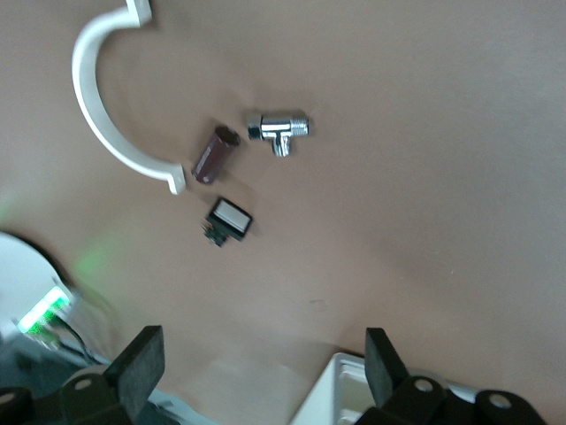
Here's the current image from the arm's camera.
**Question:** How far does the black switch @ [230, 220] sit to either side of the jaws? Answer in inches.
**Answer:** 2.1 inches to the left

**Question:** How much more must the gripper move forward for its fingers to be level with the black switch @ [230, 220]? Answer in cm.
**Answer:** 23.9 centimeters

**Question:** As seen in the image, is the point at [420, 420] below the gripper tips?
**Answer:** yes

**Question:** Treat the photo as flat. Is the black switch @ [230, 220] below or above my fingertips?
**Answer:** above

